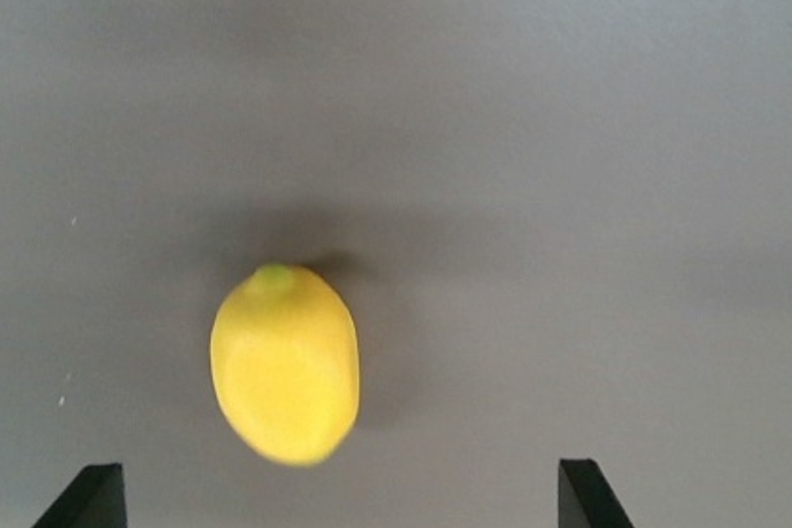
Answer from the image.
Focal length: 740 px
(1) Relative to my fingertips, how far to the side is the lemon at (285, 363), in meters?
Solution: Left 0.030 m.
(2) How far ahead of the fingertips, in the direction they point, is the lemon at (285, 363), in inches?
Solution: Roughly 5.2 in.
